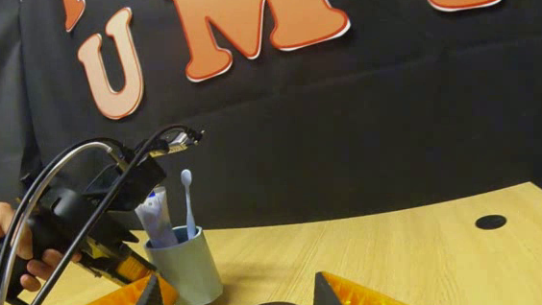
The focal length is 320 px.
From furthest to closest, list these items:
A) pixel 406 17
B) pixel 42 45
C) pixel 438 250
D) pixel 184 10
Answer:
1. pixel 42 45
2. pixel 184 10
3. pixel 406 17
4. pixel 438 250

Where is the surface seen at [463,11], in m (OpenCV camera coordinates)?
(0.368, -0.295, 0.451)

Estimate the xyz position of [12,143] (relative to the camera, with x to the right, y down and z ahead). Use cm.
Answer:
(-95.3, -5.6, 89.7)

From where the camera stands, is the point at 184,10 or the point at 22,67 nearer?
the point at 184,10

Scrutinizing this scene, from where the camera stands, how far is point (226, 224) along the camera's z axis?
0.76m

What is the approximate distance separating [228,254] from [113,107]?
57.7 centimetres

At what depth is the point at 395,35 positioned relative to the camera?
51.3 centimetres

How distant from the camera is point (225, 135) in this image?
701mm

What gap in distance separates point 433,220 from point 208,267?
0.39 m

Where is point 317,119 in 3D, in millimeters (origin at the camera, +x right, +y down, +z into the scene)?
(92, -74, 611)

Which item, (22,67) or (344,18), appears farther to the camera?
(22,67)

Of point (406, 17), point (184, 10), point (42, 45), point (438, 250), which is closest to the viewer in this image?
point (438, 250)

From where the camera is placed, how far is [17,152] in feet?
2.98

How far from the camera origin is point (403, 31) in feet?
1.66

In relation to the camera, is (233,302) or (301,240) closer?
(233,302)

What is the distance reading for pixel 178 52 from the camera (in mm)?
696

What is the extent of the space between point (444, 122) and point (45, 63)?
4.074 ft

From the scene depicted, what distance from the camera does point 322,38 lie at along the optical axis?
55.8cm

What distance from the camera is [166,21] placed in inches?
27.07

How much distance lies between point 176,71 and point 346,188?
1.602ft

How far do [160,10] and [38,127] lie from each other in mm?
756

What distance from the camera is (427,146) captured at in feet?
1.79

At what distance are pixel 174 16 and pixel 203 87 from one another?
22.0cm
